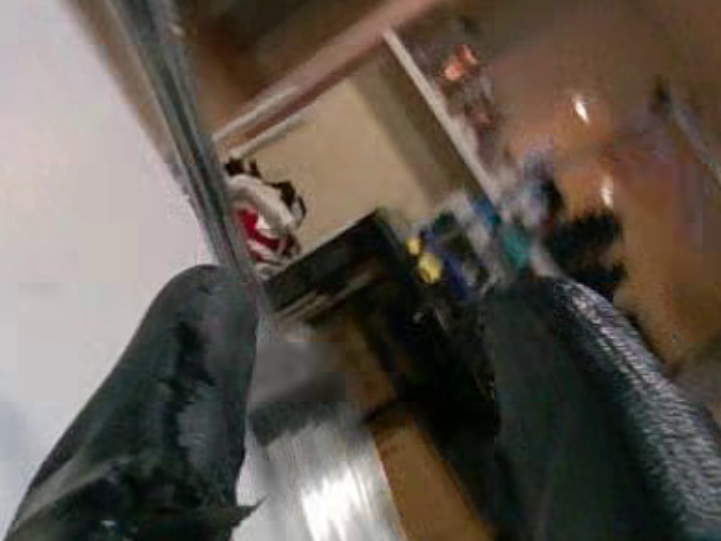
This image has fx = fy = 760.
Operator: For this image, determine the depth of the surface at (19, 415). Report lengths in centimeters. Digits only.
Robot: 28.4
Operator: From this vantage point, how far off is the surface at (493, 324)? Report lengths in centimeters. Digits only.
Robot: 9.4
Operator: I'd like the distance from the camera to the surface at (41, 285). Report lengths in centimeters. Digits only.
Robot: 34.9
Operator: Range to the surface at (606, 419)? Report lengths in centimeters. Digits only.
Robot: 7.1
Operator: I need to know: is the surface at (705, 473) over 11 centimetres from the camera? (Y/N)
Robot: N
